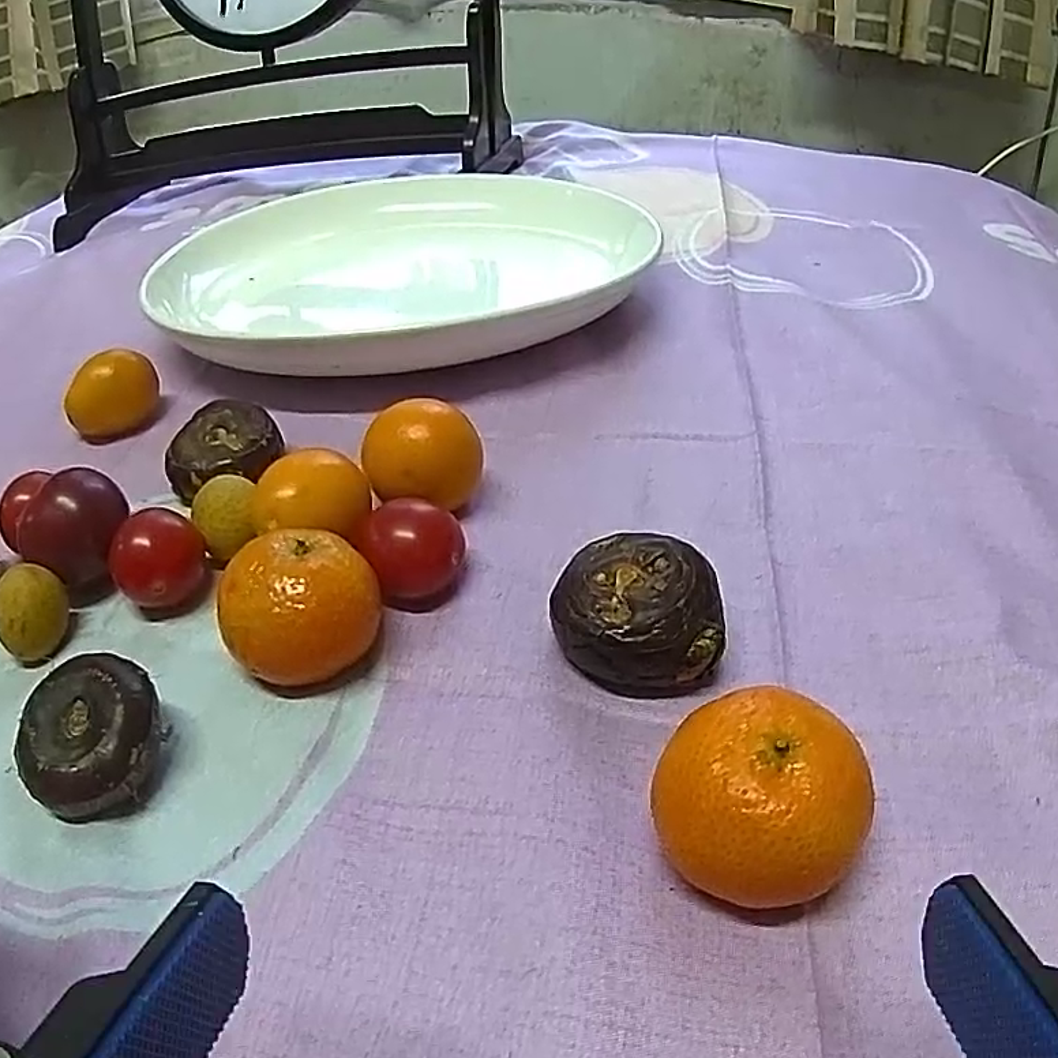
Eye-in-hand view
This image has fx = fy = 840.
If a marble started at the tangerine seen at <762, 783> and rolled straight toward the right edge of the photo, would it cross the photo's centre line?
no
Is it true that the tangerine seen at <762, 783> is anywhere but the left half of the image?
yes
